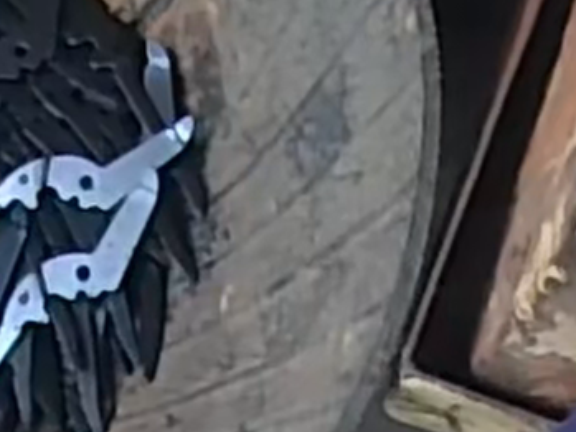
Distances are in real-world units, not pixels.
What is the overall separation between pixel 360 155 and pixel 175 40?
0.452ft

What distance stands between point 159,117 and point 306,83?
88 mm

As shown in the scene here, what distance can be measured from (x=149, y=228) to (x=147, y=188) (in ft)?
0.052

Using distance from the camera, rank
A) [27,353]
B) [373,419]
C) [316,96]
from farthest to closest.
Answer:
[27,353] > [316,96] > [373,419]

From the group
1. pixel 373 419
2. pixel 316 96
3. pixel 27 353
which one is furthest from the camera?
pixel 27 353

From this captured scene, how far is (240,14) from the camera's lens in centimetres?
50.7

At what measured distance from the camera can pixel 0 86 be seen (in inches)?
21.02

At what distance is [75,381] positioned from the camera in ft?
1.685

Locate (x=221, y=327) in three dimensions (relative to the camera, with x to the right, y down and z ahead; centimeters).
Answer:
(-2.5, 4.2, 48.2)

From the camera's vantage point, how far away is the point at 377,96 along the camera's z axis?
0.436 meters

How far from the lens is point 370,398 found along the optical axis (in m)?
0.390

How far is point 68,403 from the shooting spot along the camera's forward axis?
514mm

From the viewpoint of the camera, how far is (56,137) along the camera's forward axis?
531 millimetres

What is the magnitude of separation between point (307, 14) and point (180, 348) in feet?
0.453

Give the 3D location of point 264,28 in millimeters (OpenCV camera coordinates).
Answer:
(-9, -72, 495)

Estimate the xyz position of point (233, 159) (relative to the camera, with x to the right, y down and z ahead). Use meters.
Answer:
(-0.022, -0.023, 0.517)

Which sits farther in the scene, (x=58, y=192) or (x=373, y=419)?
(x=58, y=192)

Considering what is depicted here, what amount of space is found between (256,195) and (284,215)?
0.090ft

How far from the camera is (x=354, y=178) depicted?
17.36 inches

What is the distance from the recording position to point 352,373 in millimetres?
396

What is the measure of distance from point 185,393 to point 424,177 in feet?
0.435

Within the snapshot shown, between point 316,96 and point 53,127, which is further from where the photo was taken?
point 53,127

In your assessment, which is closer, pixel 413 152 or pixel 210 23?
pixel 413 152
